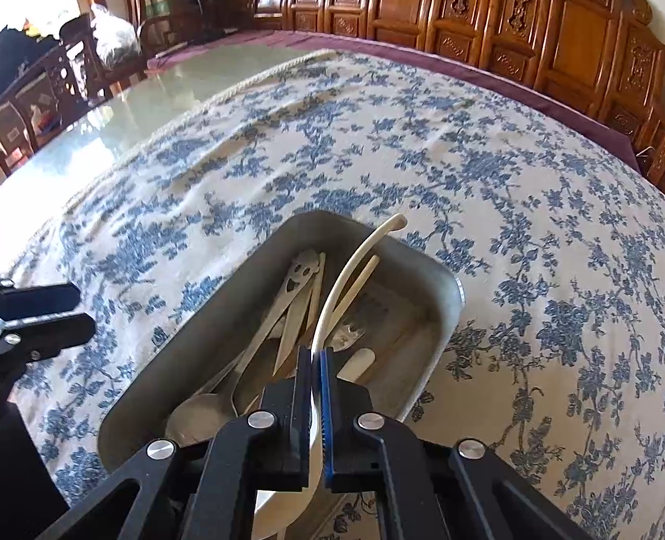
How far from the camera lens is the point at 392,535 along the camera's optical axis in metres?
0.045

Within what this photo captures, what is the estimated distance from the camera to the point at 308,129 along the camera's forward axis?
370mm

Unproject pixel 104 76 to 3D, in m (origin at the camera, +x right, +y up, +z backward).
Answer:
(-1.082, 0.957, -1.045)

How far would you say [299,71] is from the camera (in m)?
0.514

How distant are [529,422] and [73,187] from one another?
22.87 inches

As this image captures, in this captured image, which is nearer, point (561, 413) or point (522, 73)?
point (561, 413)

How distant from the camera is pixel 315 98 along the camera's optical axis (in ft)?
1.410

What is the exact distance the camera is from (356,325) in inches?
8.50

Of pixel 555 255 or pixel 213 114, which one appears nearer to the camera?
pixel 555 255

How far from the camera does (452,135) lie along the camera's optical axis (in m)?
0.372

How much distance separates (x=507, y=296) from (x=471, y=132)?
0.855ft

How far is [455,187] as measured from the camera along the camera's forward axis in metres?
0.304

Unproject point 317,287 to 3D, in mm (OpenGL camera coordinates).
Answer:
(-10, -12, -216)

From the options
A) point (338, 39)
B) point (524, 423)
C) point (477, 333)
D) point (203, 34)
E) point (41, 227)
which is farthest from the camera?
point (203, 34)

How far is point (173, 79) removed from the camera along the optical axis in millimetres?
571

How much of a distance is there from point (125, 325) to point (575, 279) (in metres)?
0.394

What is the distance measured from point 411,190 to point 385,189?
0.086ft

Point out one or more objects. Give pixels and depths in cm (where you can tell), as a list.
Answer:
- metal tray (447, 287): 18.2 cm
- white rice spoon (348, 271)
